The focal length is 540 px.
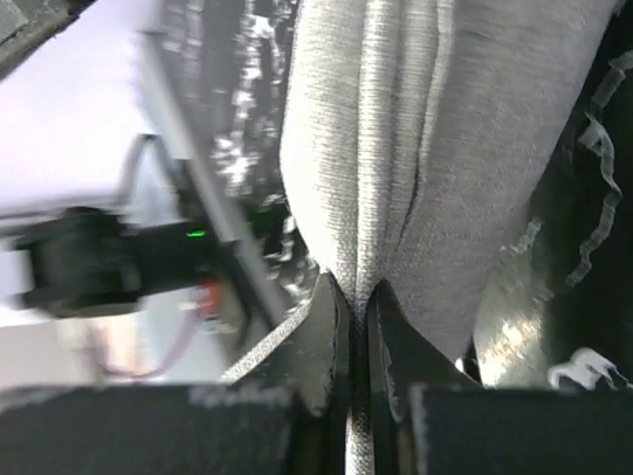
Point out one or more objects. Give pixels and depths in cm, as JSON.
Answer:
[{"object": "grey folds", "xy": [444, 88], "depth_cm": 12.7}]

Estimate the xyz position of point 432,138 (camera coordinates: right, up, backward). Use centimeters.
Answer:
(2.8, 2.4, -12.9)

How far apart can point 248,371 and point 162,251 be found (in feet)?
1.383

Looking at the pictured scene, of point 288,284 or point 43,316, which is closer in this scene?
point 288,284

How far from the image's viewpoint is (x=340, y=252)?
0.126 meters

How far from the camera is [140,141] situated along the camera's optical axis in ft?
2.420

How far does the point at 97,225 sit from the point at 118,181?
1.339 ft

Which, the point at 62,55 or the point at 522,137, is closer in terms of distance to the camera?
the point at 522,137

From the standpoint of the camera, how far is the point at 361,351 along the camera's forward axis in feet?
0.303

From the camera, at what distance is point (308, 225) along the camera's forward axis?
132 millimetres

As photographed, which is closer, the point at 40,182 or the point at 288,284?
the point at 288,284

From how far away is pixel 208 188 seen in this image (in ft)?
1.669

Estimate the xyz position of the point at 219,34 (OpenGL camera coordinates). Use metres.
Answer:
(-0.077, 0.163, -0.434)

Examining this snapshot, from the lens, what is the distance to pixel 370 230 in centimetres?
12.5

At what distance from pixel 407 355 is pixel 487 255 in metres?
0.069

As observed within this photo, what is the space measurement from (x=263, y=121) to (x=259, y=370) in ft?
1.040

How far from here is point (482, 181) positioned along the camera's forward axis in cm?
13.8

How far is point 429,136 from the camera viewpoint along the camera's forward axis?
12.8 centimetres
